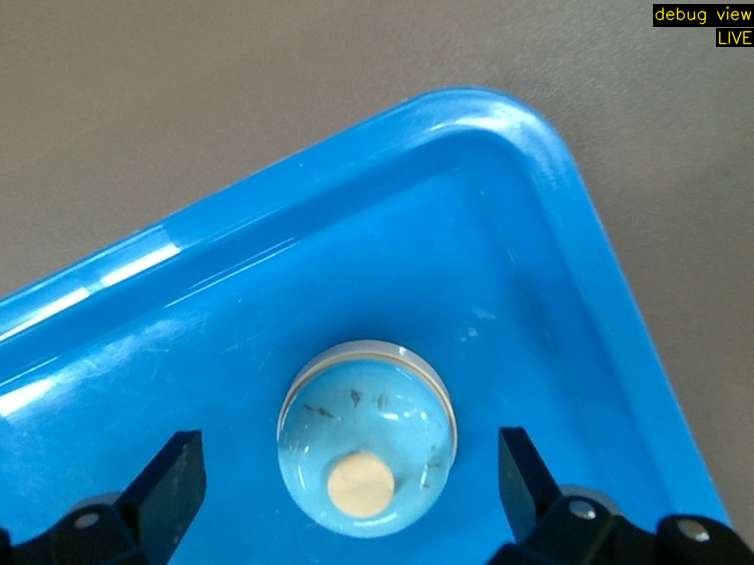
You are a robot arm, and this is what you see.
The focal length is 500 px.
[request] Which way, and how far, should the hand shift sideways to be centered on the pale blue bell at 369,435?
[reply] 6 mm right, more or less.
